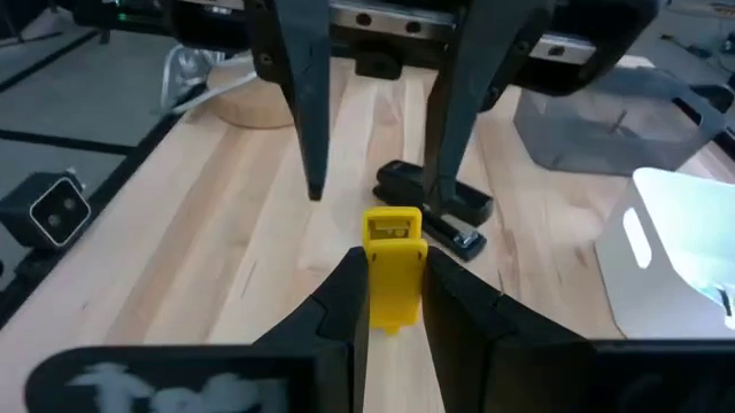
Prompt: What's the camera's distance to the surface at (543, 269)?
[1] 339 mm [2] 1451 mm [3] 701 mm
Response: [1] 339 mm

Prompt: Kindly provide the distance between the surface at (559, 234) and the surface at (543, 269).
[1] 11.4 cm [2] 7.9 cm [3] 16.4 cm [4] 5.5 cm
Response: [4] 5.5 cm

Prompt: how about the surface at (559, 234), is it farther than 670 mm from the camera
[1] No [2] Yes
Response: [1] No

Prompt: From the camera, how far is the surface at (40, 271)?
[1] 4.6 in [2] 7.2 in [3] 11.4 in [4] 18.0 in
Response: [3] 11.4 in

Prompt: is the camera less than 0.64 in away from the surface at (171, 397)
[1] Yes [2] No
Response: [2] No

